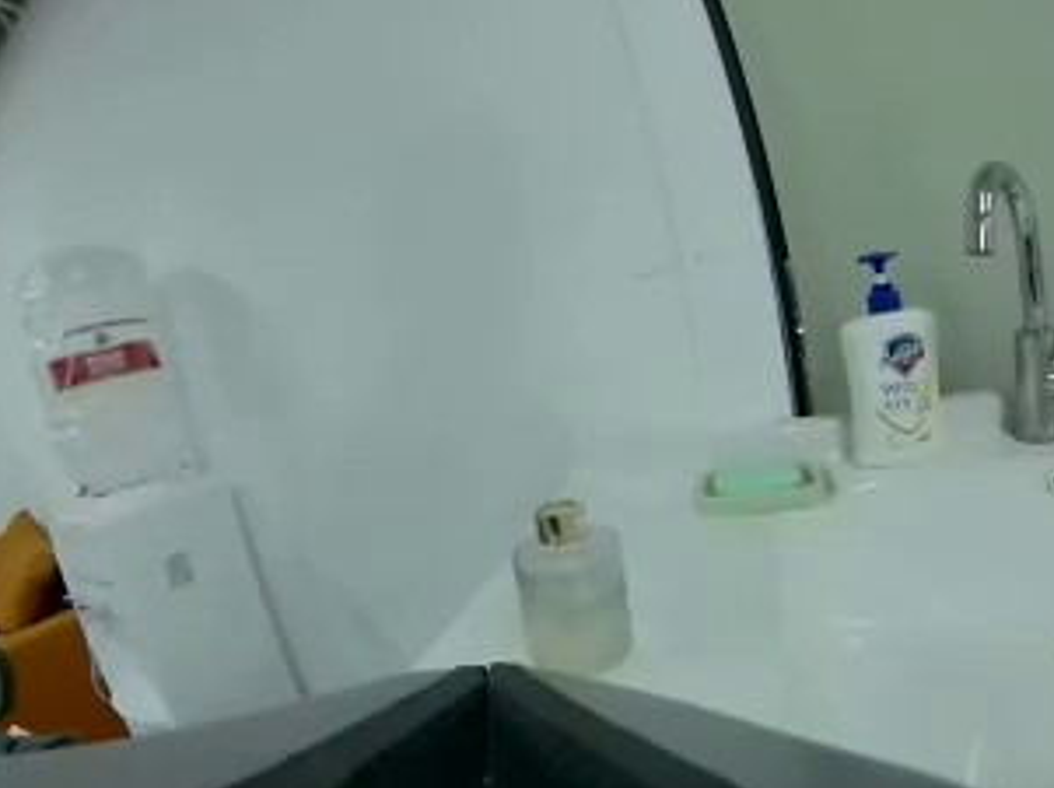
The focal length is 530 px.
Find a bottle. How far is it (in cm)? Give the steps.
Location: (569, 590)
Opposite edges: (521, 597), (625, 581)
Apparent span = sqrt((625 - 521)^2 + (597 - 581)^2) = 105 px
Real span: about 6.1 cm
Distance from the camera = focal length * real span / apparent span = 530 * 6.1 / 105 = 30.8 cm
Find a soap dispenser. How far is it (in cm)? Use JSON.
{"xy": [884, 369], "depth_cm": 42.1}
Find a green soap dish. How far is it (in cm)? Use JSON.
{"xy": [761, 485], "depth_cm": 47.5}
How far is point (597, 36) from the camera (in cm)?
56.0
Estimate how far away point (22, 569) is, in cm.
150.2
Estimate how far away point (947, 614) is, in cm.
27.9
